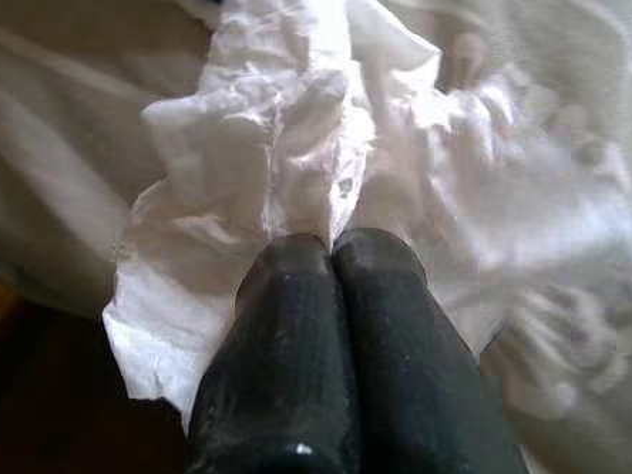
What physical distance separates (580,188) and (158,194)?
0.282ft

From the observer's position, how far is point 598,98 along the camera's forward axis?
11.7 centimetres

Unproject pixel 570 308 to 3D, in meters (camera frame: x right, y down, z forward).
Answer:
(0.054, 0.015, 0.122)

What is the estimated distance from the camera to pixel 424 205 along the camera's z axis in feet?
0.367

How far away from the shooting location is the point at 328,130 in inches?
4.04

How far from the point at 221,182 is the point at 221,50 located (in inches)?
0.96

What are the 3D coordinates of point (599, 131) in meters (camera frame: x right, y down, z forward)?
(0.058, -0.021, 0.118)

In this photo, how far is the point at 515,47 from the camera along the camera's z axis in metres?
0.115

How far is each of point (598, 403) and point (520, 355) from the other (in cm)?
2.0

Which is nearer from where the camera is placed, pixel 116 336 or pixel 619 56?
pixel 116 336

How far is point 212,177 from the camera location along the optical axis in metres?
0.106

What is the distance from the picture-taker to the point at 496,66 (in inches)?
4.44

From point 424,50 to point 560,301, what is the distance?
6.0 cm

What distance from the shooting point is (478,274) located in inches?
4.55

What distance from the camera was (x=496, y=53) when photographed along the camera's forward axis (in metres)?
0.113

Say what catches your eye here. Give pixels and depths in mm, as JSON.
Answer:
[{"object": "crumpled white tissue", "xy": [299, 168], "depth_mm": 104}]
